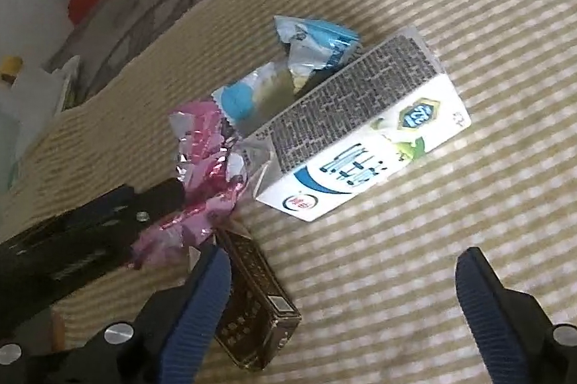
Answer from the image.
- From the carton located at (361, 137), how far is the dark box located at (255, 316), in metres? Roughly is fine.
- 0.12 m.
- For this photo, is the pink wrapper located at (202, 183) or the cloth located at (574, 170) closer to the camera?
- The cloth.
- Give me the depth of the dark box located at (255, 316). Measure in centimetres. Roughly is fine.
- 21 cm.
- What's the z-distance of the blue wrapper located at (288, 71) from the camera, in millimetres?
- 219 mm.
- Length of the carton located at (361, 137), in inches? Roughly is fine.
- 4 in.
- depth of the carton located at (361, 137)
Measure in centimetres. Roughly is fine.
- 19 cm.
